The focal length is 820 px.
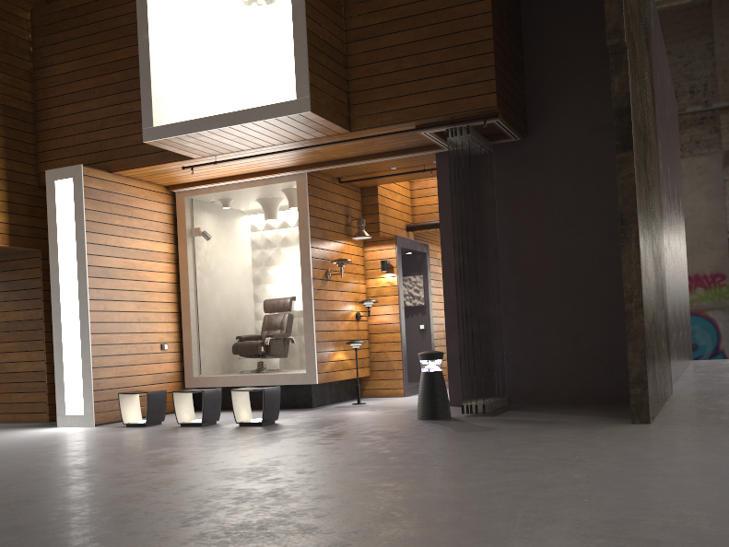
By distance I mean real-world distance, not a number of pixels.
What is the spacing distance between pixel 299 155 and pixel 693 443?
573cm

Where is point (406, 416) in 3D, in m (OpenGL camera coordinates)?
(0.45, -1.53, -8.64)

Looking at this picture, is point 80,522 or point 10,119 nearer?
point 80,522

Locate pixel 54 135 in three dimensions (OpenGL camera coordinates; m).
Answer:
(-3.94, 1.75, -10.48)

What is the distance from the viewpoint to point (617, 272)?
898 centimetres

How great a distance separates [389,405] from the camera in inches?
403

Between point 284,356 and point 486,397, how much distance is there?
13.2 ft

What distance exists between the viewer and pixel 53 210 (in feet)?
32.1

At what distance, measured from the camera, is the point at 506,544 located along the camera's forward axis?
10.3 feet

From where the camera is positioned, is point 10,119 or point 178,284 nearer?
point 10,119

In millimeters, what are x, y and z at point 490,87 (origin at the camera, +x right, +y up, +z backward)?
(1246, 1828, -8215)

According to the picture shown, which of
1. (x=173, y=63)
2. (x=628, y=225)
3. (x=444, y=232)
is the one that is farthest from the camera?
(x=444, y=232)

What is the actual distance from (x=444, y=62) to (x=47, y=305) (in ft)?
19.3

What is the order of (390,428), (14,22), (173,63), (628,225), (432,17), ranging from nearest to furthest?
(628,225)
(390,428)
(432,17)
(173,63)
(14,22)

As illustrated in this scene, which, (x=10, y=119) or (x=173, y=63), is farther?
(x=10, y=119)

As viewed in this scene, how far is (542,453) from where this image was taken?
5.51 m

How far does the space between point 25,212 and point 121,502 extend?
6838mm

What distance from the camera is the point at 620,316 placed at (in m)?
8.94

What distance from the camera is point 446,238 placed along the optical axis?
9.79 m

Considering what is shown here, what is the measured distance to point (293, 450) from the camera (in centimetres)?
632

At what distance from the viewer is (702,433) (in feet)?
20.1

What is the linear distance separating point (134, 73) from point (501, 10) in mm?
4431

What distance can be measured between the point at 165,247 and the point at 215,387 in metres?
2.01
